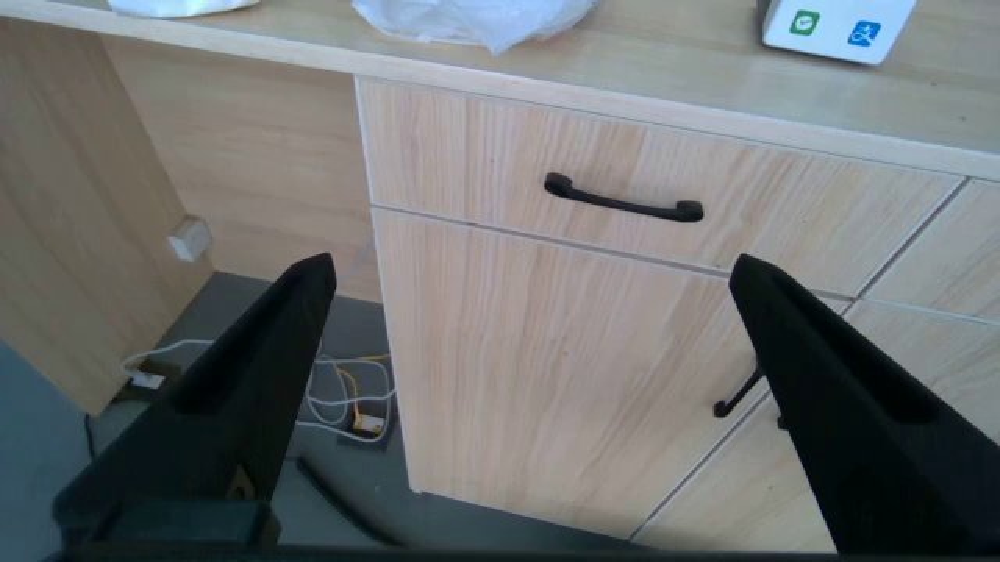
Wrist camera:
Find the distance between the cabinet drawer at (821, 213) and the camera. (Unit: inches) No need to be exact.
approximately 15 inches
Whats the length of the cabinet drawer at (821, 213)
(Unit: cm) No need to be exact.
approximately 41 centimetres
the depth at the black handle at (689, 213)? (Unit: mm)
approximately 386 millimetres
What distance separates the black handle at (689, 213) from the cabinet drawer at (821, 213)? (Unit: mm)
approximately 94 millimetres
